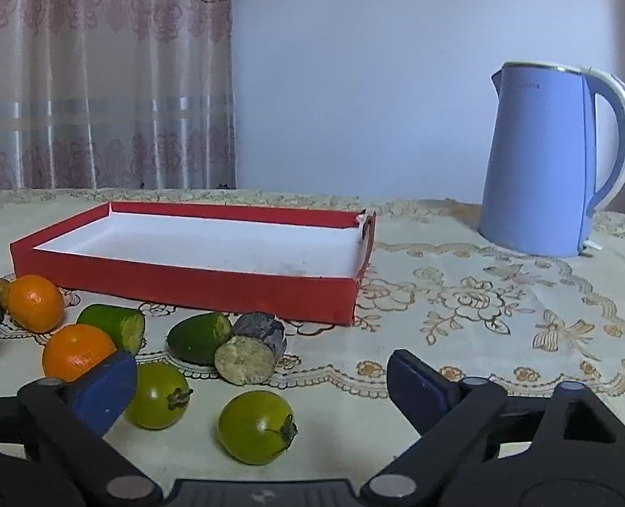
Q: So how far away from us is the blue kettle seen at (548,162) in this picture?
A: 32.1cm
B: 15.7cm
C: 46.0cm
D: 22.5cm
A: C
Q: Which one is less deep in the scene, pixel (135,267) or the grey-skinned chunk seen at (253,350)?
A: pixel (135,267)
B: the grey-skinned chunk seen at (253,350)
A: B
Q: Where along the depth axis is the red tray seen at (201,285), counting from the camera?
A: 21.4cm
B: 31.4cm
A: B
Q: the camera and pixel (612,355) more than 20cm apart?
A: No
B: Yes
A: B
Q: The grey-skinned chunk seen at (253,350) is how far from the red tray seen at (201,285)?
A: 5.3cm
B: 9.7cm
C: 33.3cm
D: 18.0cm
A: B
